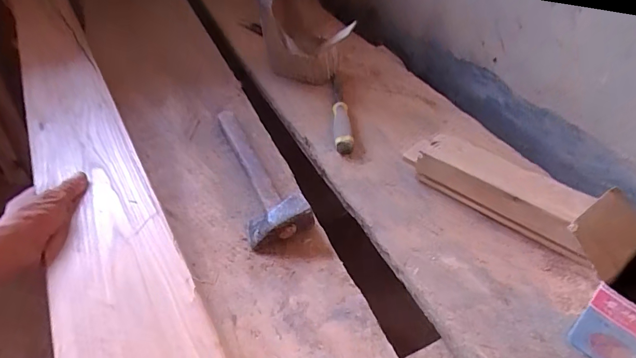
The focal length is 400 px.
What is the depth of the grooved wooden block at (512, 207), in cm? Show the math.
Edge pixels: (403, 158), (582, 247)
Real size parallel to the image plane ≈ 28.3 cm
Size in the image = √((582 - 403)² + (247 - 158)²) = 200 px
Depth = focal length × real size / size in the image = 400 × 28.3 / 200 = 56.6 cm
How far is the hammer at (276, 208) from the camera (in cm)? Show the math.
Edge pixels: (222, 110), (257, 247)
Real size parallel to the image plane ≈ 24.1 cm
Size in the image = √((257 - 222)² + (247 - 110)²) = 141 px
Depth = focal length × real size / size in the image = 400 × 24.1 / 141 = 68.4 cm
